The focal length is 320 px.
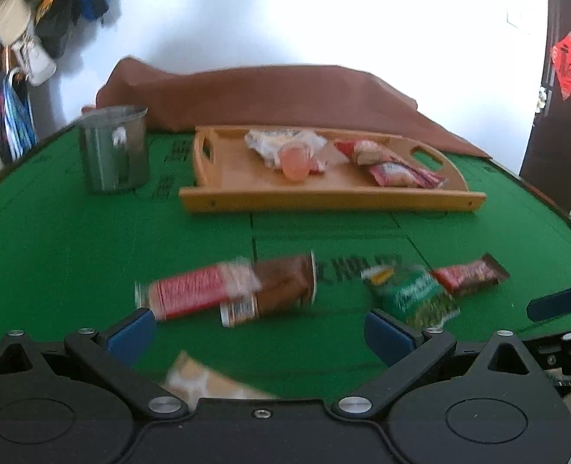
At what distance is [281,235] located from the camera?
0.301 m

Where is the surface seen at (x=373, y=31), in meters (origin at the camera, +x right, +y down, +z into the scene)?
(0.317, -0.690, 0.938)

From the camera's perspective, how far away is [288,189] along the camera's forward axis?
1.058ft

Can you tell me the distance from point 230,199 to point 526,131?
1576 millimetres

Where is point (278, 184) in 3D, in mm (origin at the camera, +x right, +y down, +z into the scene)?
(-8, -56, 379)

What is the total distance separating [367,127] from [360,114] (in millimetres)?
45

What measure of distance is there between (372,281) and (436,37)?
1161mm

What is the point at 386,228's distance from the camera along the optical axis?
33.2 centimetres

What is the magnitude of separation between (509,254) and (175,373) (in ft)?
1.188

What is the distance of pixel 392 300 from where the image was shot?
0.730ft

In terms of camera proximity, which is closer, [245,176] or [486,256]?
[486,256]

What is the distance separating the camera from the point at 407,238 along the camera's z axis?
320mm

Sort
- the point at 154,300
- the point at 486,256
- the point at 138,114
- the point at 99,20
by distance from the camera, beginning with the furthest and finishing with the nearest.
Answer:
the point at 99,20, the point at 138,114, the point at 486,256, the point at 154,300

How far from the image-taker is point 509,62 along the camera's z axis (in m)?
1.008

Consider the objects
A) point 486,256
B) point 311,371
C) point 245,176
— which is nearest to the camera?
point 311,371

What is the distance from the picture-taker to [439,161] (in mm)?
454

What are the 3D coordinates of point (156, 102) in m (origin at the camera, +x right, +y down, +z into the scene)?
(-0.234, -0.240, 0.531)

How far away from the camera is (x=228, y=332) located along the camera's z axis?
200 mm

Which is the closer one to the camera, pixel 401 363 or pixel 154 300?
pixel 401 363

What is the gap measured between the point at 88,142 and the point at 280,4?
2.846 feet

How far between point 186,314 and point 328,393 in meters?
0.107

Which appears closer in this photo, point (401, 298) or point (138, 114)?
point (401, 298)

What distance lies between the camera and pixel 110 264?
0.241 m
